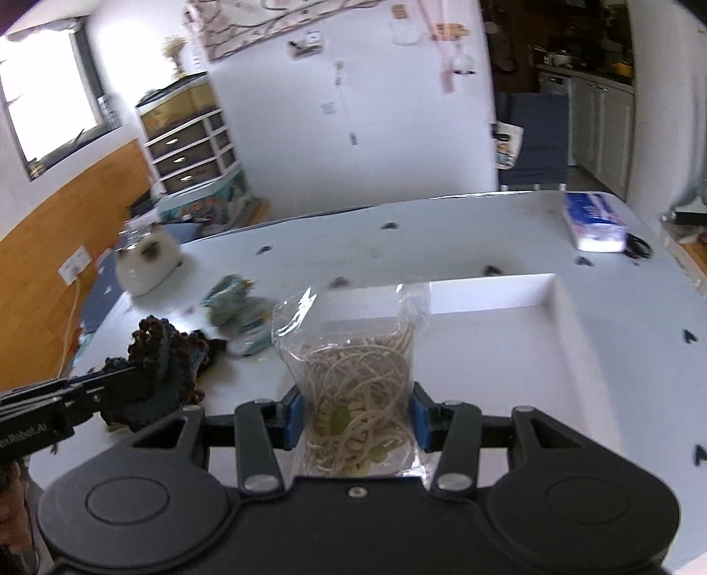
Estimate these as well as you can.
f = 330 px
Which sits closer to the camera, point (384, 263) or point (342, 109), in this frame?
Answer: The nearer to the camera, of point (384, 263) and point (342, 109), is point (384, 263).
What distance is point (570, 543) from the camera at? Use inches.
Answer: Point (570, 543) appears at a camera distance of 1.3 inches.
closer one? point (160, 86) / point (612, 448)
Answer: Measured from the camera, the closer of point (160, 86) and point (612, 448) is point (612, 448).
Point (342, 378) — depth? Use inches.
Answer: The distance from the camera to point (342, 378) is 4.7 inches.
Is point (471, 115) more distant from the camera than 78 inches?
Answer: No
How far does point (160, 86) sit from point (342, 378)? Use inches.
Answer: A straight line from point (342, 378) to point (160, 86) would be 63.3 inches long.
